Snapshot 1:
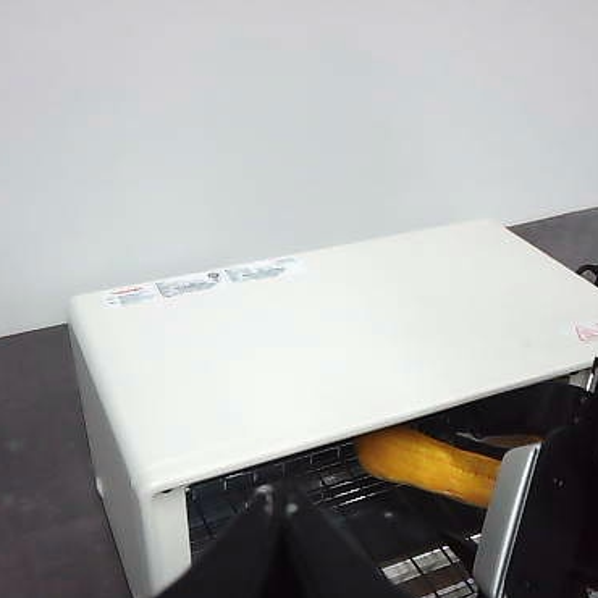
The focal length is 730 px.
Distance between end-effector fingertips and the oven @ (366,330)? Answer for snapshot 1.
My estimate: 36.3 centimeters.
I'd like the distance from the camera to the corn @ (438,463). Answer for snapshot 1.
That's 42.9 centimeters.
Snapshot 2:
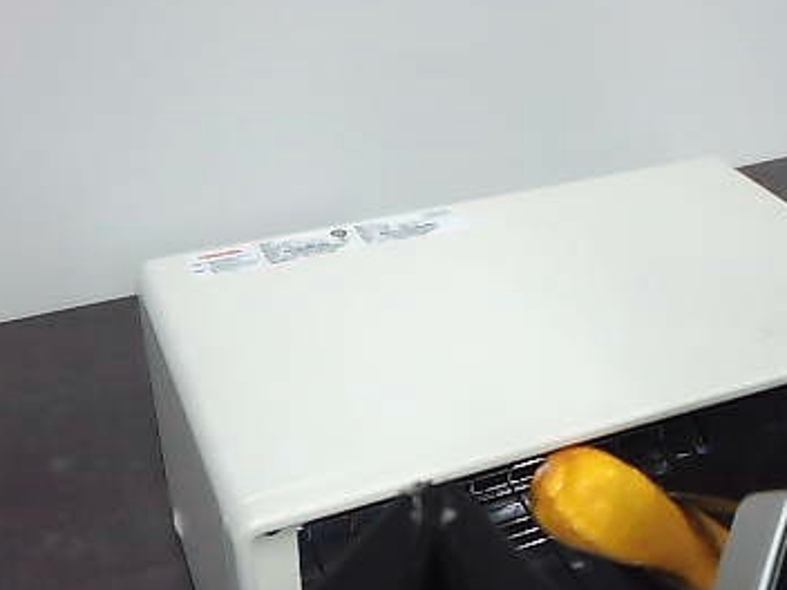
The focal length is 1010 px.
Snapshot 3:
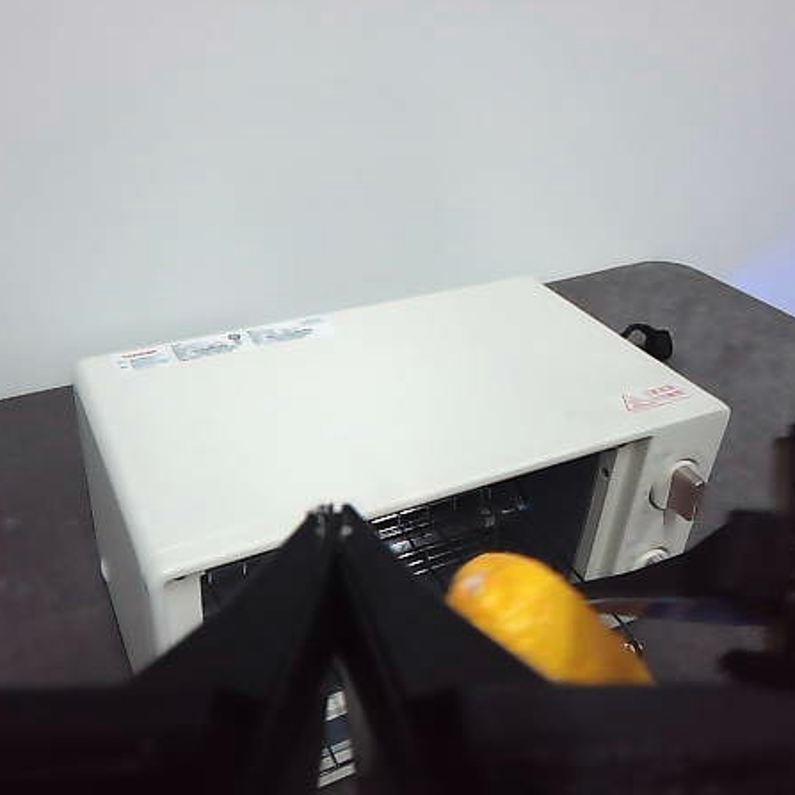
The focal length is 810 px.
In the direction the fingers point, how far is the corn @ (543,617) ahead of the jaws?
11.7 centimeters or so.
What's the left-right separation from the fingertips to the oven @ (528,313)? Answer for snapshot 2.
Approximately 4.4 centimeters to the right.
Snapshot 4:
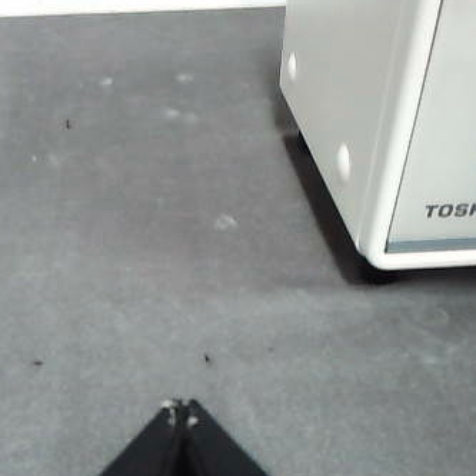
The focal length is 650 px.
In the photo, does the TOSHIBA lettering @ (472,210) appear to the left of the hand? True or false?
False.
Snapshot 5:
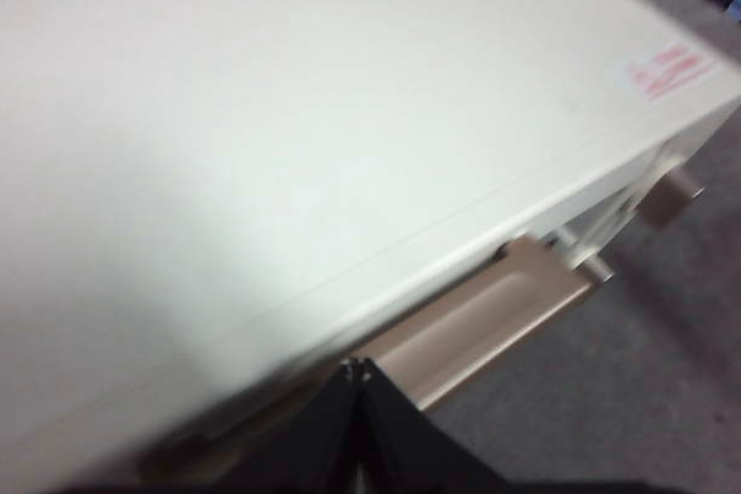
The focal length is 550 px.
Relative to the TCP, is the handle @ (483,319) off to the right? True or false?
True.
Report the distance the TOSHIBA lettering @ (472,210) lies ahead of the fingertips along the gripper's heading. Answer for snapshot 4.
16.1 centimeters more.
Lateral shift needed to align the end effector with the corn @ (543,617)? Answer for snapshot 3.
6.8 centimeters to the right, roughly.
